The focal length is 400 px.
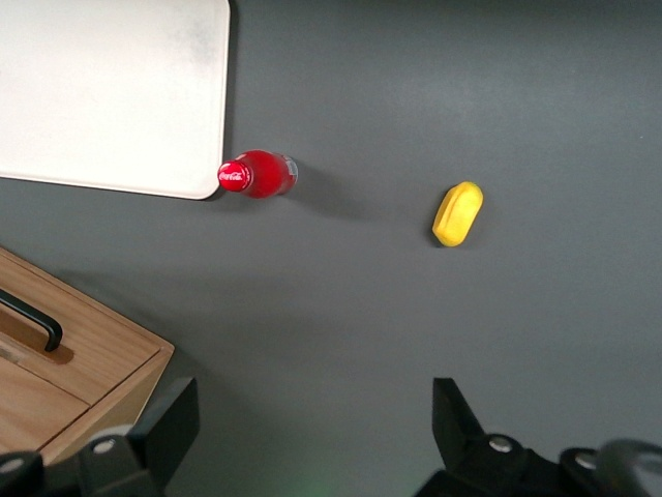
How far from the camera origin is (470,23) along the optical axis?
0.476 meters

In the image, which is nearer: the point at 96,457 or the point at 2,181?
the point at 96,457

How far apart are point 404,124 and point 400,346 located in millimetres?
300

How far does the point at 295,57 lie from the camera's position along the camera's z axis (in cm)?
49.3

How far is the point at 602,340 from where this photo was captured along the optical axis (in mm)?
545

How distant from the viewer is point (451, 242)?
1.601 feet

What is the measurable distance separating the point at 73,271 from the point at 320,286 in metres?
0.356

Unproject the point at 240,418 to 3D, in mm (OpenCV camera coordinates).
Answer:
(-144, 256, 599)

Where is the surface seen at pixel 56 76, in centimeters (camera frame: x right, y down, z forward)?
(-36.4, -22.5, 51.4)

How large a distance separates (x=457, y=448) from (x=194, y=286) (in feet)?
1.671

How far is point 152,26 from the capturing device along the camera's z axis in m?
0.495

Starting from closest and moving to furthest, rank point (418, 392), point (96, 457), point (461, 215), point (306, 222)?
point (96, 457) < point (461, 215) < point (306, 222) < point (418, 392)

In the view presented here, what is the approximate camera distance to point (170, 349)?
57.0cm

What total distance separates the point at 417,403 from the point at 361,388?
0.276 feet

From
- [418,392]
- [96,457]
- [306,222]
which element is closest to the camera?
[96,457]

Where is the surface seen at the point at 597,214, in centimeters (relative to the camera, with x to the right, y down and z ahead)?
(33.8, -4.4, 51.1)

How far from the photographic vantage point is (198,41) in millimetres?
496

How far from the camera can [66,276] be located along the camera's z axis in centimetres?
57.0

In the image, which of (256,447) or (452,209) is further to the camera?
(256,447)

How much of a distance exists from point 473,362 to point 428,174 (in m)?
0.272

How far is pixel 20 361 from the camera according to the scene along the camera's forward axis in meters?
0.415

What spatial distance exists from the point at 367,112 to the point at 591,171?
0.293 m

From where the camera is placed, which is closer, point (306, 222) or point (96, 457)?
point (96, 457)
